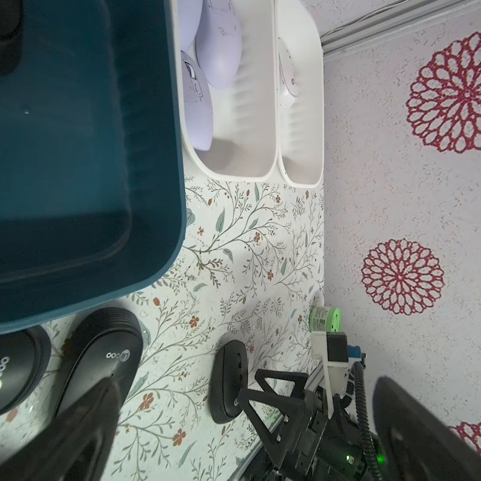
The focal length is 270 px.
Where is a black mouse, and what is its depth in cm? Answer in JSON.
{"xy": [104, 351], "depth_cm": 21.6}
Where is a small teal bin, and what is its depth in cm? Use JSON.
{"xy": [34, 203], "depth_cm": 19.1}
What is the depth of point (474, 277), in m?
0.57
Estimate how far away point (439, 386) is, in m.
0.63
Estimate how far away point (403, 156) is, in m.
0.62
